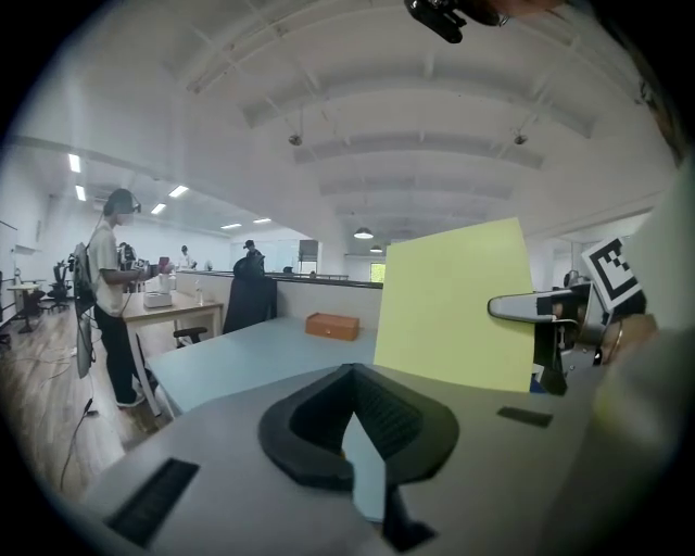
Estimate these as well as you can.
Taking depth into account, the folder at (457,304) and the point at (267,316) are 0.99 m apart.
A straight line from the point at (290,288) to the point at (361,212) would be 4.72 m long.
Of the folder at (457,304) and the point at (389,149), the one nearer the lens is the folder at (457,304).
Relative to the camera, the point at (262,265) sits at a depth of 0.99 m.
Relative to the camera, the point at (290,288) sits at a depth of 1.04 m.
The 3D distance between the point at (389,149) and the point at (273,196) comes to 2.56 m.
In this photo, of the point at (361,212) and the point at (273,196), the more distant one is the point at (361,212).
